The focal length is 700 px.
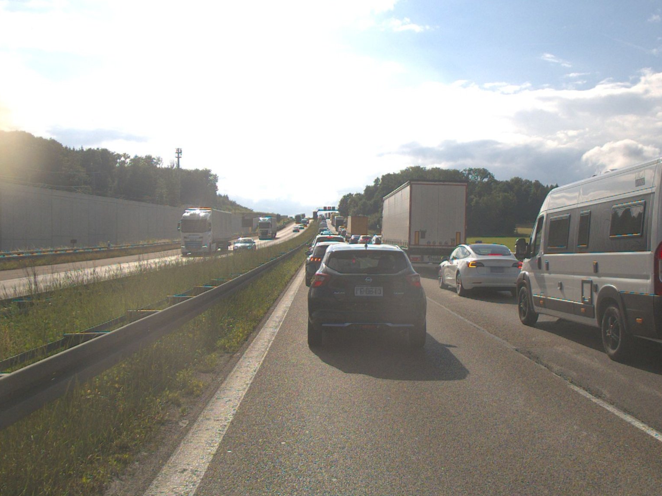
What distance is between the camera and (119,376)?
6.45m

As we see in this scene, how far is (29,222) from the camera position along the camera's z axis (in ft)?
193

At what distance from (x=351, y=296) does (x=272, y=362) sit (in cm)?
154

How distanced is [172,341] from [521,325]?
22.8 ft

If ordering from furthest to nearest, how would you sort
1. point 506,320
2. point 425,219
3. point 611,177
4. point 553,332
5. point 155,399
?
point 425,219
point 506,320
point 553,332
point 611,177
point 155,399

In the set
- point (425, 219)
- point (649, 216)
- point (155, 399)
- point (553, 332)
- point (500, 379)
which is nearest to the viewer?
point (155, 399)

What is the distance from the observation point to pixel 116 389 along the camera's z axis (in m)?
5.53

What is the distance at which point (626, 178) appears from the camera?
358 inches

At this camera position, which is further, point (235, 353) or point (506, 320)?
point (506, 320)

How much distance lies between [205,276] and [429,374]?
25.2ft

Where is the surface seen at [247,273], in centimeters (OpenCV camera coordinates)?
(-195, 57, 1627)

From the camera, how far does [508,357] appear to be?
9278 mm

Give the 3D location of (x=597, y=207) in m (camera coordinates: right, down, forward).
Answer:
(3.91, -0.57, 10.12)

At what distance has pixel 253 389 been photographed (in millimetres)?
7478

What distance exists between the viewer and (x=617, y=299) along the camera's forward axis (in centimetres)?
953

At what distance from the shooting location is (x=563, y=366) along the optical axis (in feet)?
28.3

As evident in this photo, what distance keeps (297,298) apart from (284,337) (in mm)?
6944

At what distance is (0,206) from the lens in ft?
176

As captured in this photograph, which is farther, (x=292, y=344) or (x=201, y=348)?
(x=292, y=344)

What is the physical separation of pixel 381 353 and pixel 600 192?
3.83 m

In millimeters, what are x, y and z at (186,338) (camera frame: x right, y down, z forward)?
(-1857, 1112, 8983)

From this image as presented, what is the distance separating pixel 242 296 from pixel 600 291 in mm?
6441

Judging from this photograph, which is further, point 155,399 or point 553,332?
point 553,332
